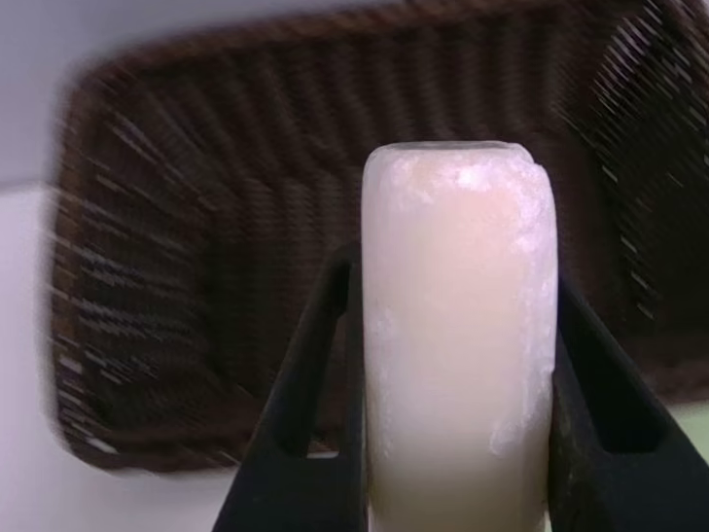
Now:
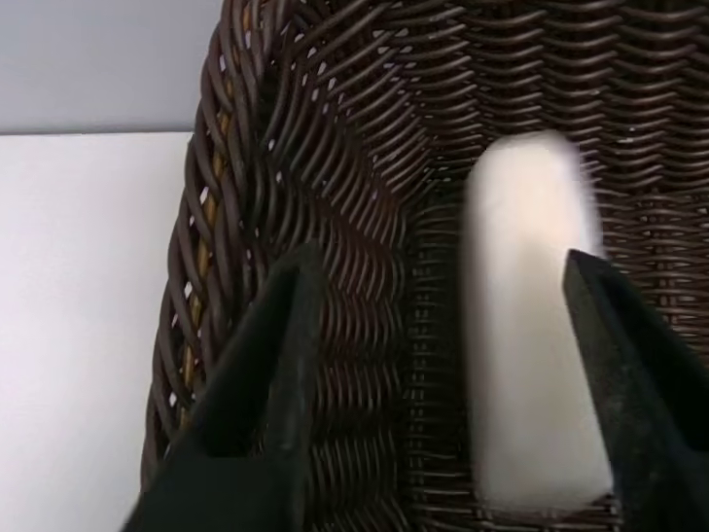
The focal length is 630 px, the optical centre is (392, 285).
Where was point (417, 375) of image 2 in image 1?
[221, 301]
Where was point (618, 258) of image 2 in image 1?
[333, 214]
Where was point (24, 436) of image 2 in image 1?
out of view
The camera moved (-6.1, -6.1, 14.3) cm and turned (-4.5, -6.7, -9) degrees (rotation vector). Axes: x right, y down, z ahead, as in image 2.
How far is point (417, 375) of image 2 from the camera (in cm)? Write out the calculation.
Match in image 1: (221, 301)
Lens distortion: small
Without the rotation = (221, 301) rotated by (4.5, 6.7, 9) degrees = (301, 231)
Disparity in y = 231 - 375 = -144 px
Pixels from centre = 231 - 285 = -54 px
Depth = (focal length * move down - pixels from centre * move ahead) / disparity = (630 * (-6.1) - (-54) * 14.3) / (-144) = (-3843 - (-772.2)) / (-144) = -3070.8 / (-144) = 21.3 cm
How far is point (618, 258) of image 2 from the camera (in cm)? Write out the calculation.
Match in image 1: (333, 214)
Lens distortion: small
Without the rotation = (333, 214) rotated by (4.5, 6.7, 9) degrees = (422, 161)
Disparity in x = 422 - 618 = -196 px
Pixels from centre = 422 - 392 = 30 px
Depth = (focal length * move right - pixels from centre * move ahead) / disparity = (630 * (-6.1) - 30 * 14.3) / (-196) = (-3843 - 429) / (-196) = -4272 / (-196) = 21.8 cm
